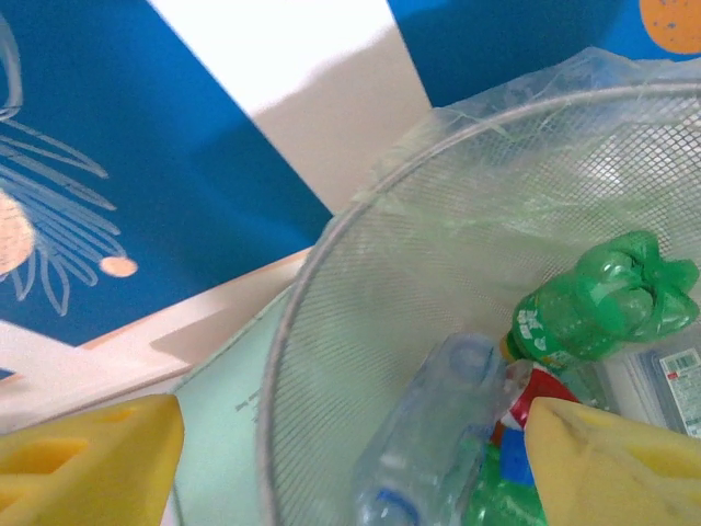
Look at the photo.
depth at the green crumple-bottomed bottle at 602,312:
243 mm
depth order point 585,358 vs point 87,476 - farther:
point 585,358
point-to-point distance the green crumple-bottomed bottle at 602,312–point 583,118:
110 mm
